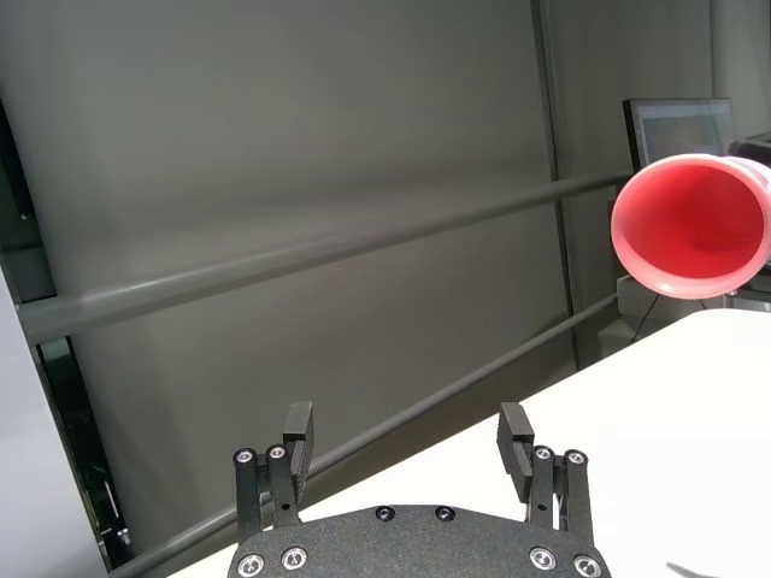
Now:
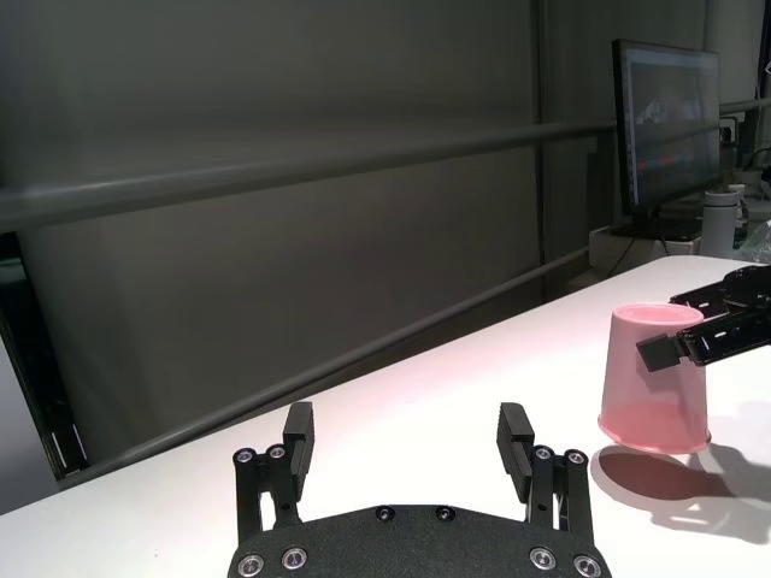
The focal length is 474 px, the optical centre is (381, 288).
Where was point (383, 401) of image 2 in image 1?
[426, 489]
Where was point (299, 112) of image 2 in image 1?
[325, 189]
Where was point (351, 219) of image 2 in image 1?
[379, 286]
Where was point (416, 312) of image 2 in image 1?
[447, 371]
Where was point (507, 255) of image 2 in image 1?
[535, 307]
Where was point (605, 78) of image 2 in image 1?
[618, 127]
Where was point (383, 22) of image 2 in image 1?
[400, 98]
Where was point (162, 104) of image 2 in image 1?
[198, 194]
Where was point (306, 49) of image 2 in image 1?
[329, 131]
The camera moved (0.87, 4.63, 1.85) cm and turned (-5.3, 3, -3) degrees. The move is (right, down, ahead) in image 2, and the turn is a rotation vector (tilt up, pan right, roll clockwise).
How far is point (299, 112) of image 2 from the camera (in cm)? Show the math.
Match in image 1: (325, 189)
Lens distortion: small
Corrected for the turn = (325, 189) rotated by (5.3, -3, 3) degrees = (305, 138)
Disparity in y = 138 − 112 = 26 px
Pixels from centre = 138 − 288 = -150 px
Depth = (focal length × move down − pixels from centre × move ahead) / disparity = (474 × 4.63 − (-150) × 1.85) / 26 = (2194.62 − (-277.5)) / 26 = 2472.12 / 26 = 95.1 cm
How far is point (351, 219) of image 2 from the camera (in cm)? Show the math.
Match in image 1: (379, 286)
Lens distortion: small
Corrected for the turn = (379, 286) rotated by (5.3, -3, 3) degrees = (355, 241)
Disparity in y = 241 − 219 = 22 px
Pixels from centre = 241 − 288 = -47 px
Depth = (focal length × move down − pixels from centre × move ahead) / disparity = (474 × 4.63 − (-47) × 1.85) / 22 = (2194.62 − (-86.95)) / 22 = 2281.57 / 22 = 103.7 cm
